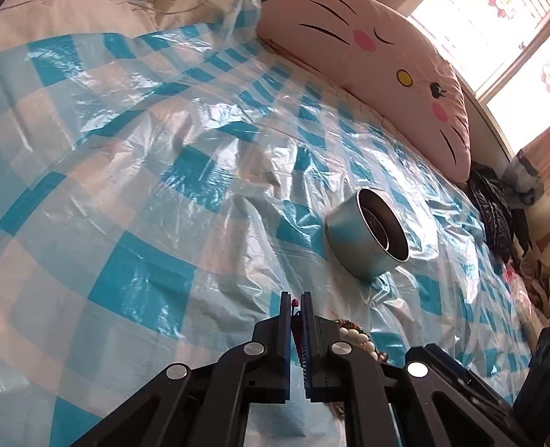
depth at point (472, 116) - 88 cm
direct distance point (340, 428)–point (477, 140) - 144 cm
less depth (point (127, 396) vs point (263, 245)) - point (127, 396)
point (156, 107) depth value - 21 cm
point (477, 140) depth value - 94 cm
estimated depth of point (170, 113) - 22 cm
Euclidean point (127, 396)–point (472, 116) - 148 cm
